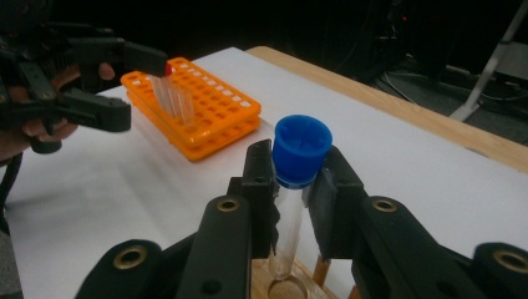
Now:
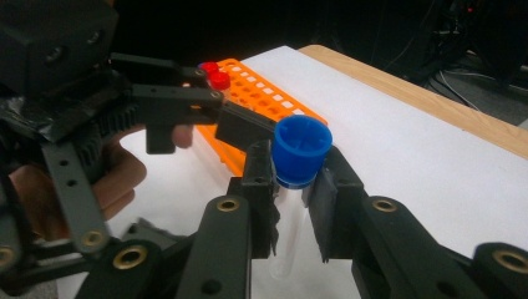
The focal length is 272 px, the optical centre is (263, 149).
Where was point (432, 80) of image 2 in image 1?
[378, 80]
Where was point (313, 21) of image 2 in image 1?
[267, 29]
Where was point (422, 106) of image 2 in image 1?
[349, 93]
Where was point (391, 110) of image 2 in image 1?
[321, 96]
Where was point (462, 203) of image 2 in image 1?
[369, 162]
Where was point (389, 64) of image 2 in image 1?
[338, 66]
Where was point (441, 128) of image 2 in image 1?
[359, 109]
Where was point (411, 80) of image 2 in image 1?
[359, 81]
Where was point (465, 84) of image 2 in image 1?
[405, 83]
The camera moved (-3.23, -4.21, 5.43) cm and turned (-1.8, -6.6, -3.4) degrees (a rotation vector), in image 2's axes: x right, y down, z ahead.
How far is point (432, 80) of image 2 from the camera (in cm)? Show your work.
In image 1: (378, 80)
Lens distortion: small
Without the rotation = (378, 80) rotated by (1.8, 6.6, 3.4) degrees = (423, 75)
Shift in x = 423 - 432 = -9 px, too small to triangulate
Estimated depth ≈ 168.1 cm
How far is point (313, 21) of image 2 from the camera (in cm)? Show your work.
In image 1: (267, 29)
Lens distortion: small
Without the rotation = (267, 29) rotated by (1.8, 6.6, 3.4) degrees = (306, 19)
Shift in x = 306 - 313 = -7 px, too small to triangulate
Estimated depth ≈ 156.6 cm
